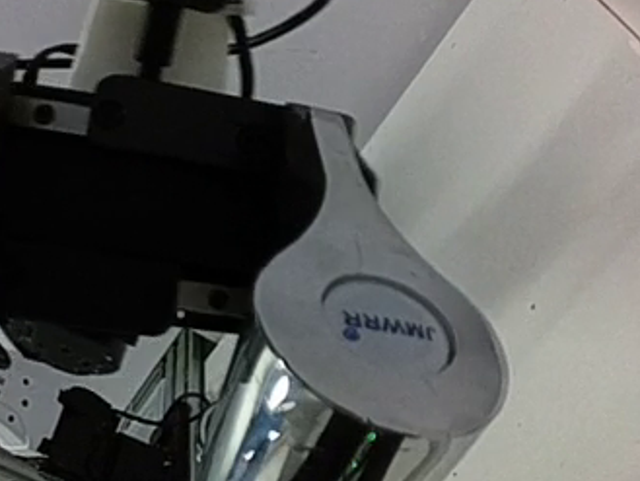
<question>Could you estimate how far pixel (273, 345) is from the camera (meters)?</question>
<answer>~0.082m</answer>
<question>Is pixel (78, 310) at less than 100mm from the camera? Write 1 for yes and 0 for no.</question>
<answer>0</answer>
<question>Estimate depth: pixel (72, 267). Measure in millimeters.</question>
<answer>~162mm</answer>
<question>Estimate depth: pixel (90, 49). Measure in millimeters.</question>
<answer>~186mm</answer>
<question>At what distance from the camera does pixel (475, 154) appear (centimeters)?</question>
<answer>~47.2cm</answer>
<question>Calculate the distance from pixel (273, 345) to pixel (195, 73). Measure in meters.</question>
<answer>~0.134m</answer>
